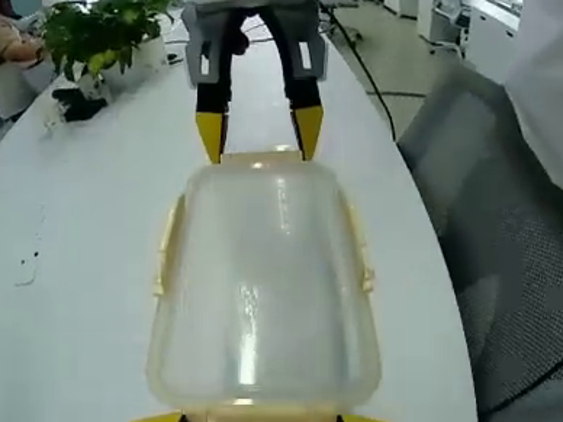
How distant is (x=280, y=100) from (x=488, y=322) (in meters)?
0.494

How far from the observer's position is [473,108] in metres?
0.319

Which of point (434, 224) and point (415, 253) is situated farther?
point (434, 224)

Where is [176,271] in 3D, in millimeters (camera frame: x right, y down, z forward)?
(-57, 32, 157)

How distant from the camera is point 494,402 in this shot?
20.9 cm

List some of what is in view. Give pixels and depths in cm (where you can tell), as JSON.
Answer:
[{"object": "white table", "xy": [35, 337], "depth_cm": 28.8}, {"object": "clear plastic food container", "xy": [264, 287]}]

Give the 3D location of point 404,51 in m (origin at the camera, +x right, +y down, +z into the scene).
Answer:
(1.277, -1.739, 2.744)

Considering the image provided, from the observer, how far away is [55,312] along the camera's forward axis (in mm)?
311

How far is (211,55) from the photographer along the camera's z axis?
0.200m

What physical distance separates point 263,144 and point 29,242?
1.428ft

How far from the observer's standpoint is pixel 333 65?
2.190 feet

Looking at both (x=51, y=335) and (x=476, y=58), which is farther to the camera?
(x=476, y=58)

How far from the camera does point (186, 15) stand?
184 millimetres

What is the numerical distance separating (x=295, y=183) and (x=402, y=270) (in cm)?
18.4

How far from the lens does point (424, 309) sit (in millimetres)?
284

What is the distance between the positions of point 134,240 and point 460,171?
43.4cm

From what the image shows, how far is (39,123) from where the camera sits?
754mm
